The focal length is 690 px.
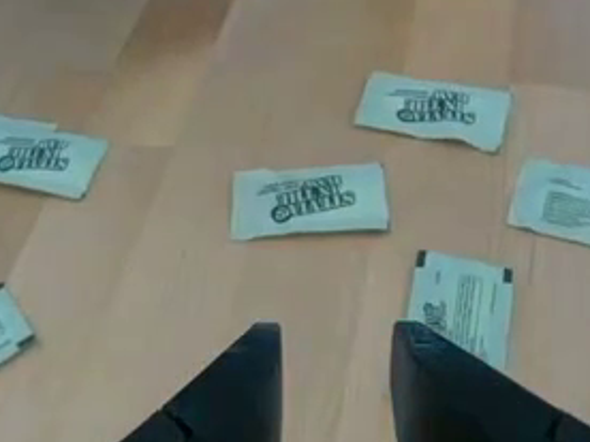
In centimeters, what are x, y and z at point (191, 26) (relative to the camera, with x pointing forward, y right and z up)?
(35.8, -5.5, 10.1)

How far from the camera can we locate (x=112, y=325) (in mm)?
257

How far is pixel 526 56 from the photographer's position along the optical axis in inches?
12.83

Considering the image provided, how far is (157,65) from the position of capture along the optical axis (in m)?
0.342

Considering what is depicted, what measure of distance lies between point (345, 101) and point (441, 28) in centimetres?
6.7

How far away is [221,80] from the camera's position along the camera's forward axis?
0.333 m

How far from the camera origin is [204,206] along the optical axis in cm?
28.7

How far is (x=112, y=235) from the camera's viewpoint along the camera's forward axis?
282mm

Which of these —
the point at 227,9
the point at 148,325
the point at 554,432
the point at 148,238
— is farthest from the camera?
the point at 227,9

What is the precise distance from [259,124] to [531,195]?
0.389ft

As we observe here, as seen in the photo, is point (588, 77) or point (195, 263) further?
point (588, 77)

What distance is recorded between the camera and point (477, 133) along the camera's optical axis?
298 mm

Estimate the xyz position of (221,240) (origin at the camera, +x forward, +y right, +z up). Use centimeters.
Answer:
(27.6, -3.0, -0.8)

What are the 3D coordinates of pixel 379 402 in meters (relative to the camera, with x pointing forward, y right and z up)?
(0.233, 0.028, -0.061)

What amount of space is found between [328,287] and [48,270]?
0.113 metres

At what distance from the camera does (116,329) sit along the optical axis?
0.838ft

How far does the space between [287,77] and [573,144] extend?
0.129 meters

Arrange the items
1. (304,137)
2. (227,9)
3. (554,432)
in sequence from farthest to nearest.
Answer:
1. (227,9)
2. (304,137)
3. (554,432)

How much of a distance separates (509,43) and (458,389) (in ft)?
0.927

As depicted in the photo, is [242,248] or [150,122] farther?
[150,122]

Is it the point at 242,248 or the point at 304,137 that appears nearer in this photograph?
the point at 242,248

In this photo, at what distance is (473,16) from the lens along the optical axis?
0.345m

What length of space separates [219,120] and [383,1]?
11.2 centimetres
